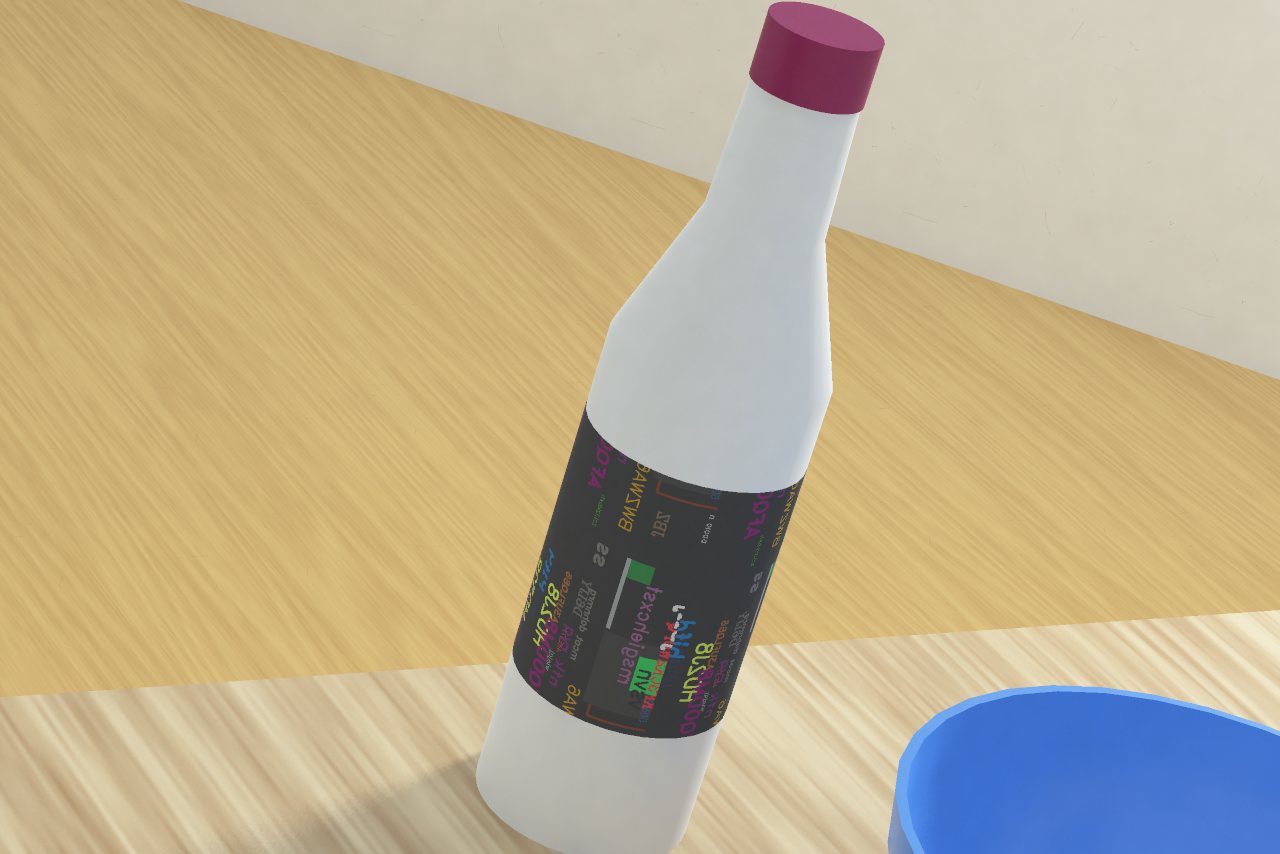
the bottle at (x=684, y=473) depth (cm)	85.5
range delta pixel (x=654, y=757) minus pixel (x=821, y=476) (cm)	-250.1
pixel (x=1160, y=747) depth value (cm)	92.6
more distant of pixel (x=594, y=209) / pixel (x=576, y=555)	pixel (x=594, y=209)
